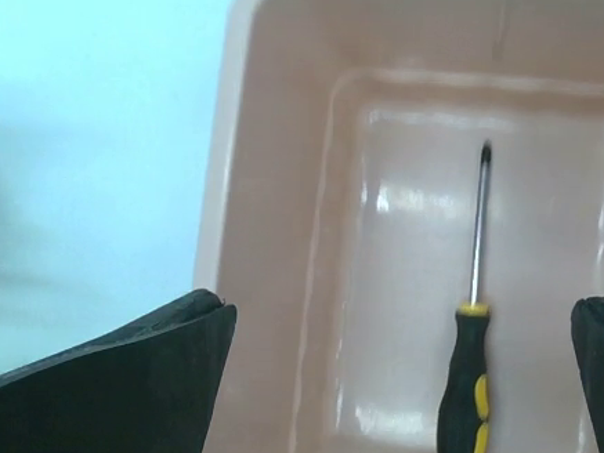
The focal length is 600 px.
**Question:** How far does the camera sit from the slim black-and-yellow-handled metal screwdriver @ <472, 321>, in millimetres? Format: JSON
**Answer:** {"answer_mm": 344}

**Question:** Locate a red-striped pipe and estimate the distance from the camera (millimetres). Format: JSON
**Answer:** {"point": null, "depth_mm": null}

